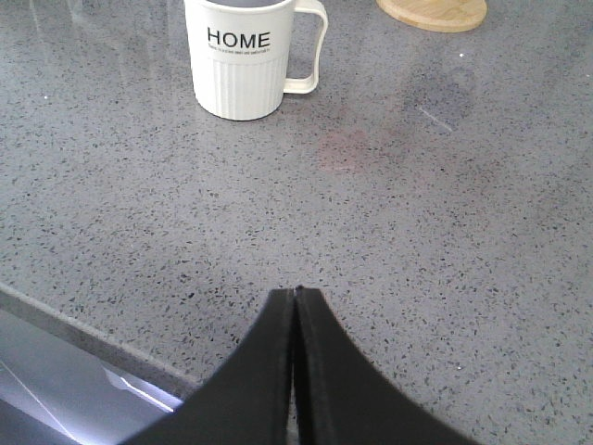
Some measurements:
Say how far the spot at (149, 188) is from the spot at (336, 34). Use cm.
Close to 28.2 centimetres.

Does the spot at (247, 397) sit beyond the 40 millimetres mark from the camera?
yes

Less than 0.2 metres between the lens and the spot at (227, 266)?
no

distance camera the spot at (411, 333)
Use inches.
I'd say 10.4 inches.

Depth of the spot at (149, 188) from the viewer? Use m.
About 0.320 metres.

